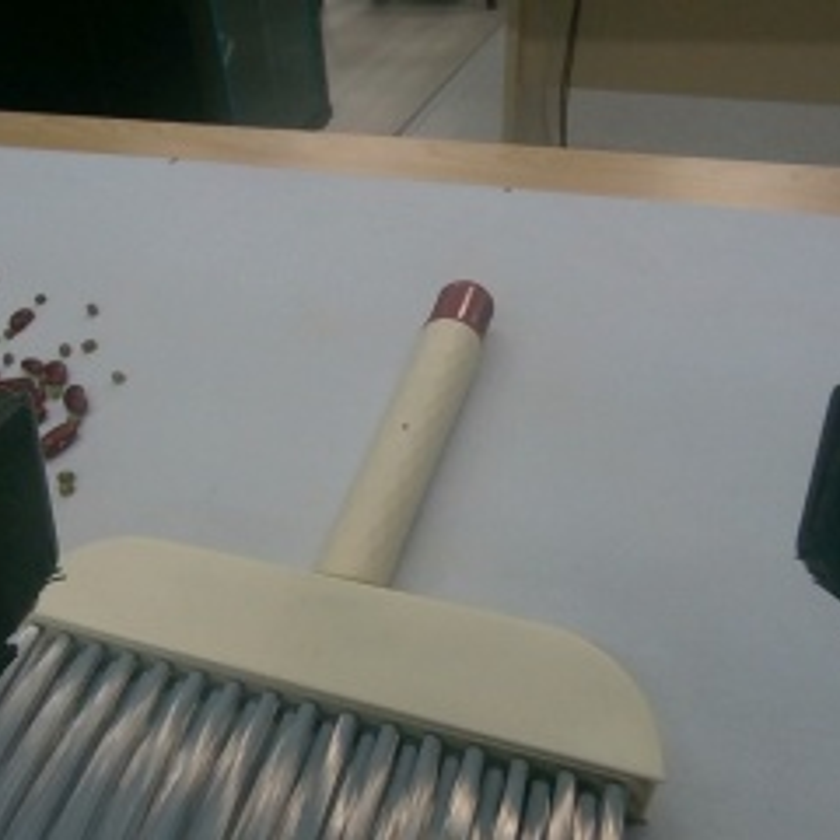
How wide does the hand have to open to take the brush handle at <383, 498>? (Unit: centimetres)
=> 2.0 centimetres
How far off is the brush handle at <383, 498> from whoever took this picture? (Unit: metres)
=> 0.222 metres
